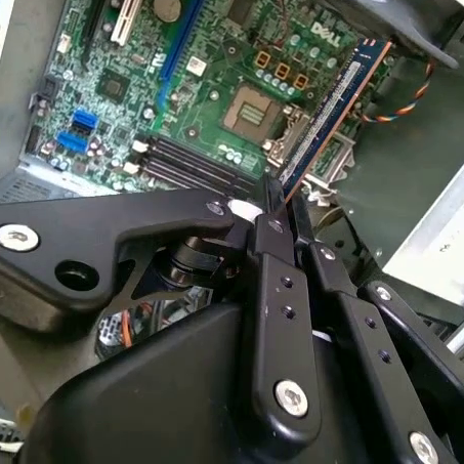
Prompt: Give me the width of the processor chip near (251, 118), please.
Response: ~4.2 cm.

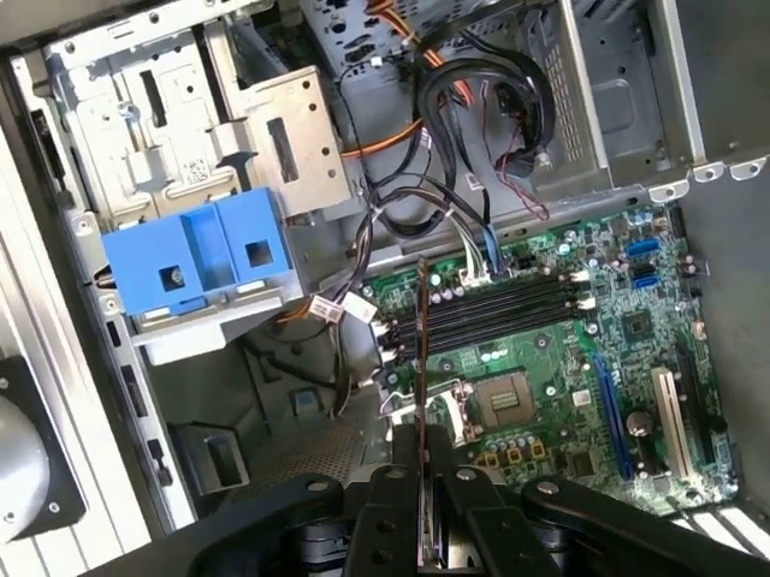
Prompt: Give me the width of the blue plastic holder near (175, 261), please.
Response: ~4.0 cm.

